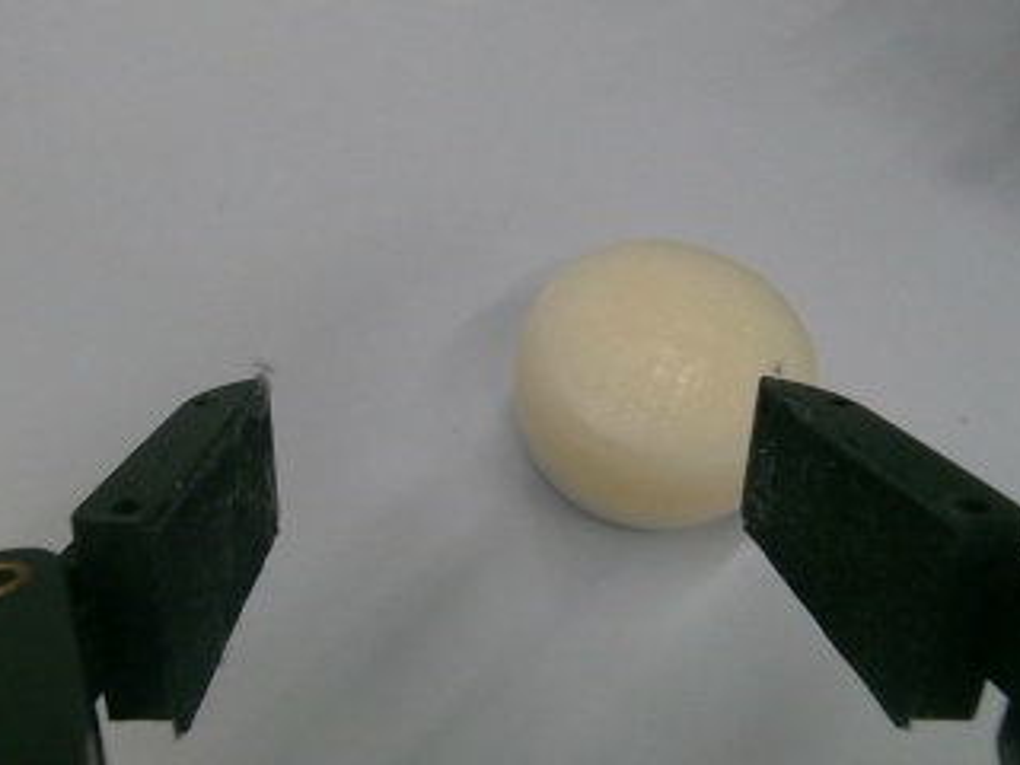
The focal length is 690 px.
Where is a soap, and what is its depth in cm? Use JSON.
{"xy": [661, 326], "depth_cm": 15.2}
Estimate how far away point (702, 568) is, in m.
0.158
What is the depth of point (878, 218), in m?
0.217
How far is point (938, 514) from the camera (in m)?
0.067
